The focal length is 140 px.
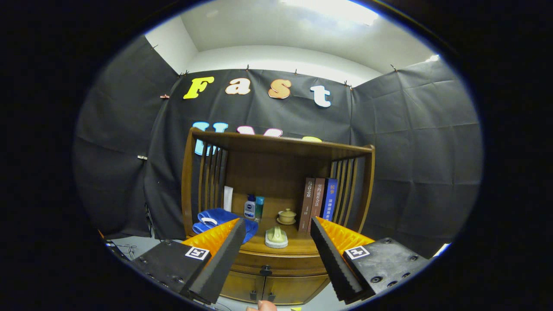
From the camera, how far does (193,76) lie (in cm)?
108.0

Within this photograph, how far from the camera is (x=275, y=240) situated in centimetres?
38.7

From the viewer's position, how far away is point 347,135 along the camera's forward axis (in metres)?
1.123

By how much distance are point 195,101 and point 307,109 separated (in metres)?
1.043

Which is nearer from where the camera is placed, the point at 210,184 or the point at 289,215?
the point at 210,184

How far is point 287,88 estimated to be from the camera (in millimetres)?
1147

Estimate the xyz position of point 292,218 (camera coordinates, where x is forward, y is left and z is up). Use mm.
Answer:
(587, -55, -297)

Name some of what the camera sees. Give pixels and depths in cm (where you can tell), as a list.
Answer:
- white tube (228, 198): 60.5 cm
- slatted wooden hutch (276, 147)
- saucer (287, 223): 58.2 cm
- teal bottle (259, 207): 60.5 cm
- folded blue cloth (215, 219): 41.3 cm
- small dark knob (265, 271)

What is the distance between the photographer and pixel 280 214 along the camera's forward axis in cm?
59.7

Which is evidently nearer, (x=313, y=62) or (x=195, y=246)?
(x=195, y=246)

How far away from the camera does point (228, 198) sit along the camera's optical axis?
60.5 cm

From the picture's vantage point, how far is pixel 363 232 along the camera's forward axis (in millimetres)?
794

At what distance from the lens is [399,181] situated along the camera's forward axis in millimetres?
641

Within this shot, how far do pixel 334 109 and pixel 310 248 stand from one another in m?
1.229

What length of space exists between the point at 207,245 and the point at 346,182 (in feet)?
1.739

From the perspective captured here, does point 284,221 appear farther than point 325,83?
No

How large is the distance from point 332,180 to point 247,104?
38.64 inches

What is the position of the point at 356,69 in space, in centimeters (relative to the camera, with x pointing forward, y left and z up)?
(132.6, -106.2, 146.3)
